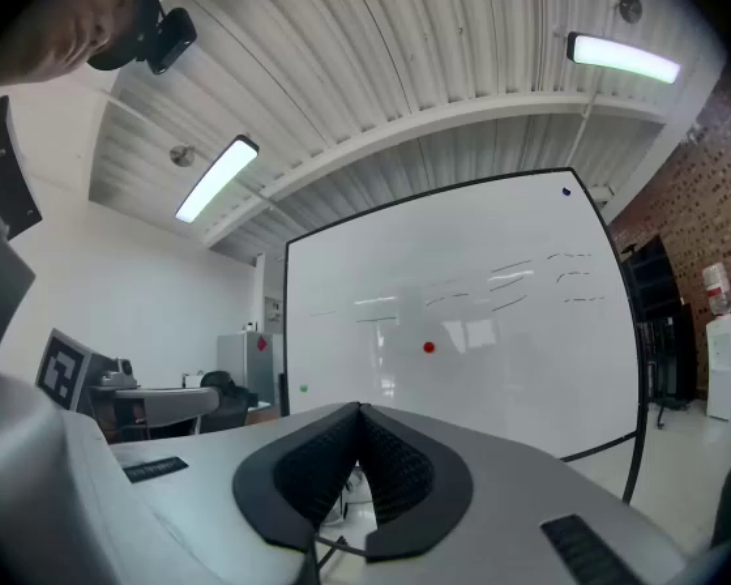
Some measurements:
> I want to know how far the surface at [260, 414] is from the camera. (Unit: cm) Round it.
Roughly 159 cm.
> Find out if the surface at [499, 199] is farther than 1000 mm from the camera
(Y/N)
N
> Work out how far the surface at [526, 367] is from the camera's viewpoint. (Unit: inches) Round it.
19 in.
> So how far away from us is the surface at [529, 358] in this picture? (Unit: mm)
I'd say 479 mm.
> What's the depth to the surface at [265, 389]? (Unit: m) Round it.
I'd say 2.61 m.
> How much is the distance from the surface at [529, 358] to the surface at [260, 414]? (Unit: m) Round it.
2.14 m
